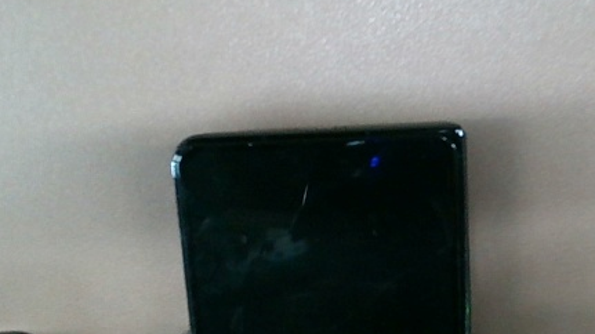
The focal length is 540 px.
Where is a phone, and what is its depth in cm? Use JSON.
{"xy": [326, 246], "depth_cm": 12.4}
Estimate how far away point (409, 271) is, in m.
0.124
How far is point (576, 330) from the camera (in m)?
0.146
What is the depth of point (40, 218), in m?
0.147
